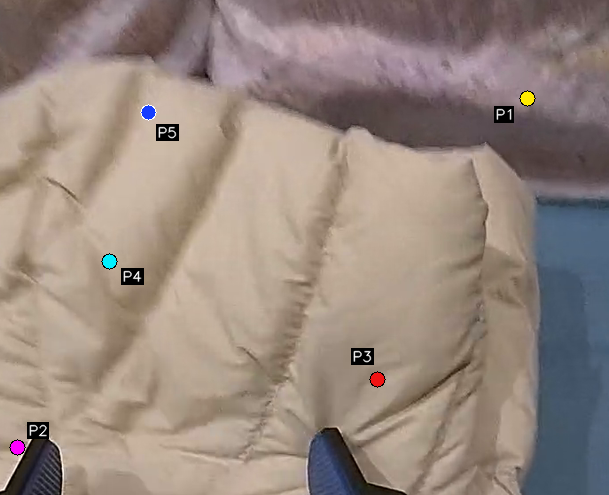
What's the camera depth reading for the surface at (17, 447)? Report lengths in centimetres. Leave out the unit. 13
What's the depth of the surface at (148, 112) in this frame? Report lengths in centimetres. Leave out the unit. 16
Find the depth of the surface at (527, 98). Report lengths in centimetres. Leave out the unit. 20
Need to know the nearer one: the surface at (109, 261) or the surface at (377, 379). surface at (377, 379)
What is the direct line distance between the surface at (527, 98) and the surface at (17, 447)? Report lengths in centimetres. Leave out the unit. 22
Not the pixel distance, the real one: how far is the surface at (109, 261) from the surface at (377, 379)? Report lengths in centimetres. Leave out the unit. 8
